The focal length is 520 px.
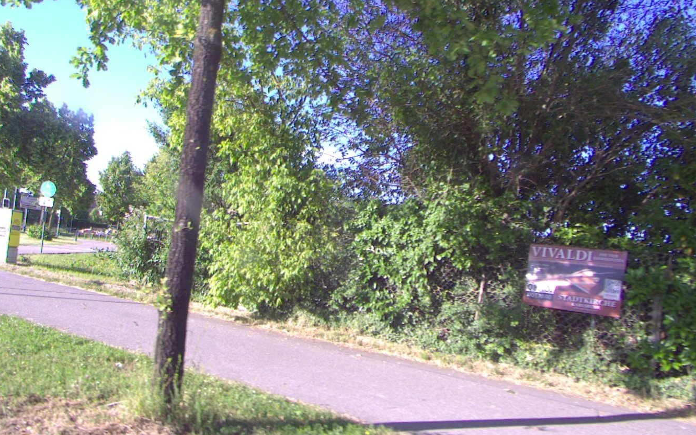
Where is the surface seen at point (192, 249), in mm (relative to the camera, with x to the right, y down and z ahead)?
(-1112, 220, 3594)

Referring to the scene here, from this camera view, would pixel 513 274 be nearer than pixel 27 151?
Yes

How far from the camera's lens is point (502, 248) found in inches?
320

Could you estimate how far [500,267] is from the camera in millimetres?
7985

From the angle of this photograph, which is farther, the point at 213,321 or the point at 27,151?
the point at 27,151

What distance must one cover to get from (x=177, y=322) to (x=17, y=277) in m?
10.6

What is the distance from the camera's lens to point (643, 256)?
7815 millimetres

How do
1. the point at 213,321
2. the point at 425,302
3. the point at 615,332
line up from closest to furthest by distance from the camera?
the point at 615,332 → the point at 425,302 → the point at 213,321

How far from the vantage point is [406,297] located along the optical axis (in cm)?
798

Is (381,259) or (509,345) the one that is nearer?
(509,345)

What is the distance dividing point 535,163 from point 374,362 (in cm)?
365

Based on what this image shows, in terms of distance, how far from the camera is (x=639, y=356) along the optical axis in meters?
6.68

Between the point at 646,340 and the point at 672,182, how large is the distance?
9.08ft

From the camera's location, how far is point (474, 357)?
7.53 m

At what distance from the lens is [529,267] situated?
792 cm

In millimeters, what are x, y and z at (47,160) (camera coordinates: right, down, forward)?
(-14188, -2601, 23593)

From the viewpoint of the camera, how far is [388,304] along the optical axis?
26.7 ft

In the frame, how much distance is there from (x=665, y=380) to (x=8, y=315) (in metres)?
9.36

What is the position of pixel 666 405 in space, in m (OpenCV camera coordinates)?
(3.81, 2.19, 6.37)

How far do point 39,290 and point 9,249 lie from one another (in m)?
4.72

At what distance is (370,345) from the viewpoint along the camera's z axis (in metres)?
7.90

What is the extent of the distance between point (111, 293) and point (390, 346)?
6.25 meters

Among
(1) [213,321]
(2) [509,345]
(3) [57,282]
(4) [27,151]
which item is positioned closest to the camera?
(2) [509,345]
